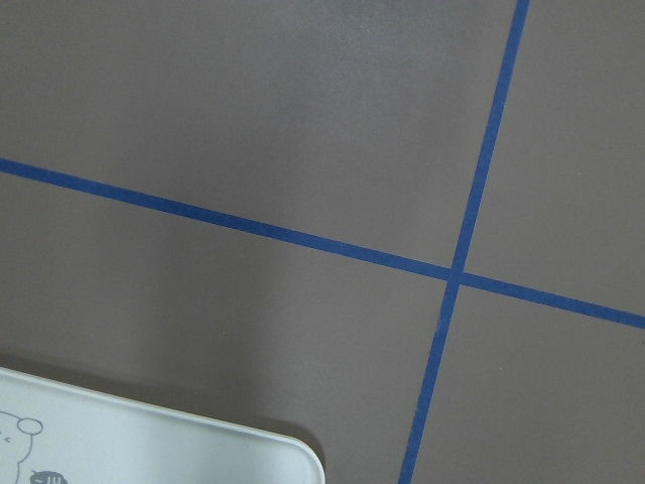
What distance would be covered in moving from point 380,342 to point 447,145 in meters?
0.163

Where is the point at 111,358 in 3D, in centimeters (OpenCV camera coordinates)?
(-16.2, 9.0, 35.5)

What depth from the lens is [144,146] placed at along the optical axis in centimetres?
35.5

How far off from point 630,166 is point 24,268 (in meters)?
0.479

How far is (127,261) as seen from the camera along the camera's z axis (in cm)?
35.5

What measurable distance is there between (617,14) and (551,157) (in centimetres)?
12.7

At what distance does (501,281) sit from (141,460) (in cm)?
31.0

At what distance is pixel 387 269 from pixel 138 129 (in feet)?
0.719

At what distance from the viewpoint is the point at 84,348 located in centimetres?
35.4

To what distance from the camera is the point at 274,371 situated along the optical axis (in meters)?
0.361

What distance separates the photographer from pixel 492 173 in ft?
1.202

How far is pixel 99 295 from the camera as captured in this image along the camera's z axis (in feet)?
1.163

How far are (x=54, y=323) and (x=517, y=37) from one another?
42.1cm

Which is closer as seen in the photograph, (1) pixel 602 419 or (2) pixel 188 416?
(2) pixel 188 416

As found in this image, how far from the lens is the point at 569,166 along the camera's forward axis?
1.211ft

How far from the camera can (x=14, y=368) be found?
35.2cm

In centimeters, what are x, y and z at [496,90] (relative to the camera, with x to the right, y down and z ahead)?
(13.6, -11.8, 36.5)

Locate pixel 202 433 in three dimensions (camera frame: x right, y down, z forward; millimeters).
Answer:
(-92, 147, 354)

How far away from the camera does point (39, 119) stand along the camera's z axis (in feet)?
1.152
